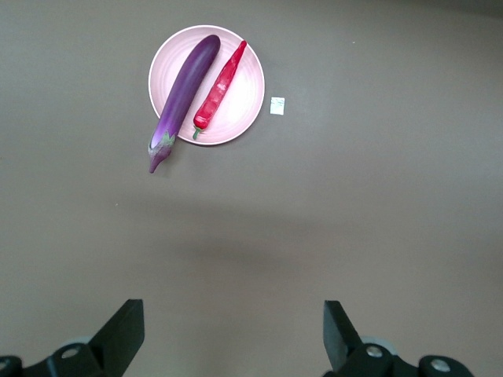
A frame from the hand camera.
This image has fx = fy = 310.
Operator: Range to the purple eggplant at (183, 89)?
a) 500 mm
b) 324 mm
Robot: a)
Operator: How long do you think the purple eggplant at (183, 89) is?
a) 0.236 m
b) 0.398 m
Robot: a)
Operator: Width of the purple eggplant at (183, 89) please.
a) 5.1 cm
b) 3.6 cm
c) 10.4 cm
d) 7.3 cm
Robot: b)
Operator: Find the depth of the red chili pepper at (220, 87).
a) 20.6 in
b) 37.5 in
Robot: a)
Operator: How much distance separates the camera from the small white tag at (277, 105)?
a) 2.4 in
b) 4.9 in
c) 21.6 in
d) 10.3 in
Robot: c)
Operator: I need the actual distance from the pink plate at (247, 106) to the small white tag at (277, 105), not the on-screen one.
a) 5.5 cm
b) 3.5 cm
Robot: a)
